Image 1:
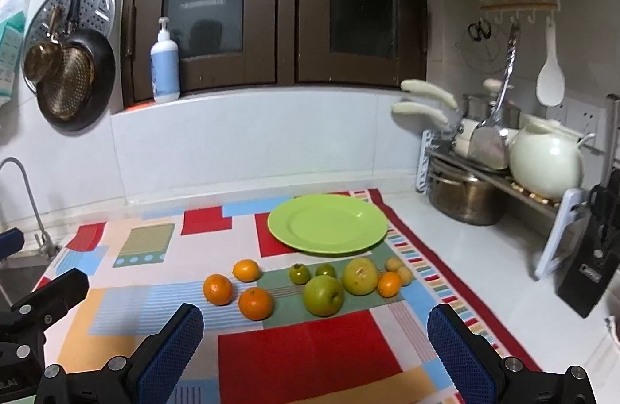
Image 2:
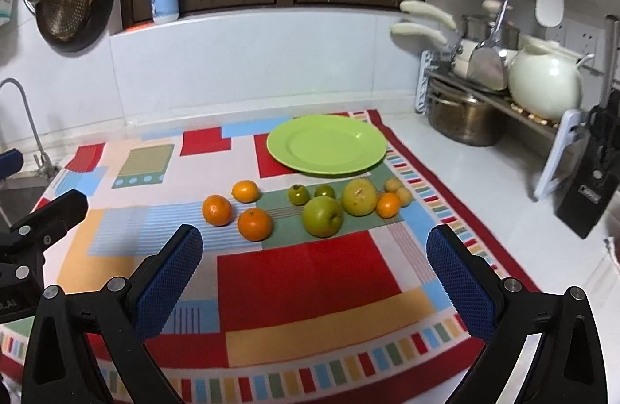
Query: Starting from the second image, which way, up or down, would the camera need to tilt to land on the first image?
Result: Up
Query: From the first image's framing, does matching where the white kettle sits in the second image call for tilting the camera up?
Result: No
